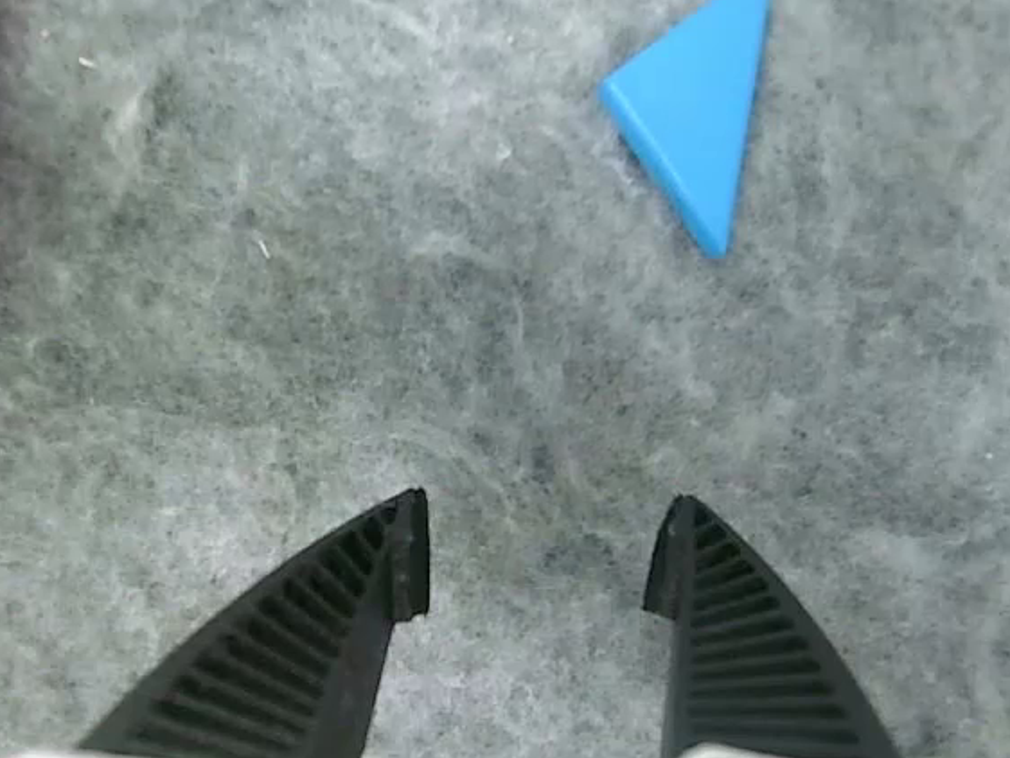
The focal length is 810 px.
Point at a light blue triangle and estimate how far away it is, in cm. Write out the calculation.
Pixel: (703, 110)
Edge pixels: (601, 82), (752, 108)
Size in the image = √((752 − 601)² + (108 − 82)²) = 153 px
Actual size ≈ 2.5 cm
Distance from the camera = focal length × actual size ÷ size in the image = 810 × 2.5 ÷ 153 = 13.2 cm
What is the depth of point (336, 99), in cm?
13.4
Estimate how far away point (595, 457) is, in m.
0.142
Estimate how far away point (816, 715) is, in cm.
8.6
